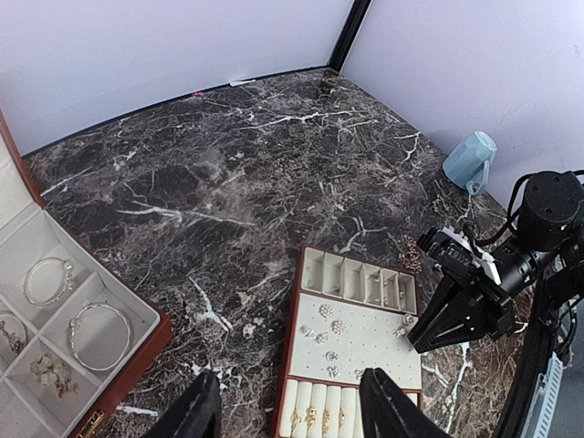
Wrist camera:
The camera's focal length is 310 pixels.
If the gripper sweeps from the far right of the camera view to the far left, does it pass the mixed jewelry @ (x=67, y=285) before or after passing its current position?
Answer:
After.
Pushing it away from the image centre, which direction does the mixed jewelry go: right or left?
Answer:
Left.
